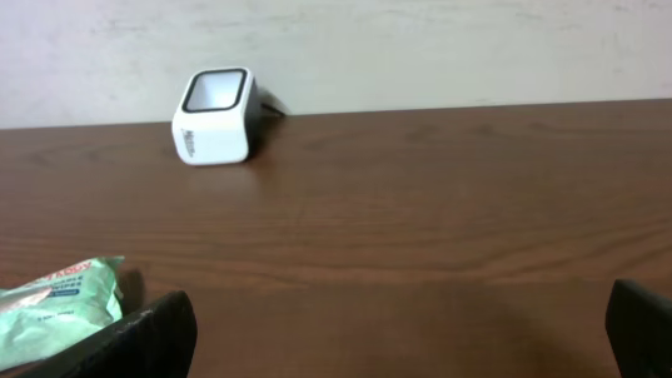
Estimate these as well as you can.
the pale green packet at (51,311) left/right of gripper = left
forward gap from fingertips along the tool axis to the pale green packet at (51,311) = 0.137m
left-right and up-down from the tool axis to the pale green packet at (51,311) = 0.232m left / 0.126m down
